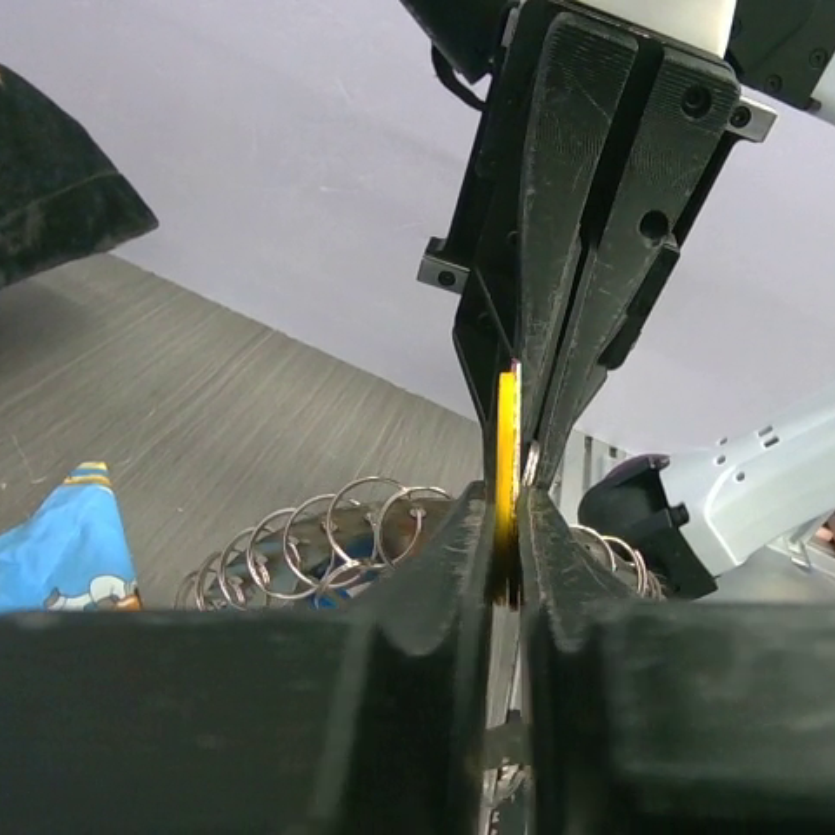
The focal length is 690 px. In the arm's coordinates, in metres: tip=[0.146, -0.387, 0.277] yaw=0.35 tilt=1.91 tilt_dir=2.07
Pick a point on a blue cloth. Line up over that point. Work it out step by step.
Blue cloth: at (63, 561)
Spot straight below the gripper: (503, 497)
Offset right in the picture ≈ -0.162 m
Offset up in the picture ≈ 0.157 m (as if seen from straight overhead; perspective puts the point's pixel below the landing spot)
Picture right, in the arm's axes = (cos(yaw), sin(yaw)) = (cos(0.35), sin(0.35)) = (0.939, 0.343)
Picture up, in the arm's axes = (-sin(yaw), cos(yaw)) = (-0.343, 0.939)
Move = offset right × picture right + offset up × picture up = -0.162 × (0.939, 0.343) + 0.157 × (-0.343, 0.939) = (-0.206, 0.092) m
Target = tip + move = (0.146, -0.387) + (-0.206, 0.092) = (-0.060, -0.295) m
Length of the move = √((-0.206)² + 0.092²) = 0.226 m
Lined up before moving (within 0.02 m)? 0.226 ≥ 0.02, so no
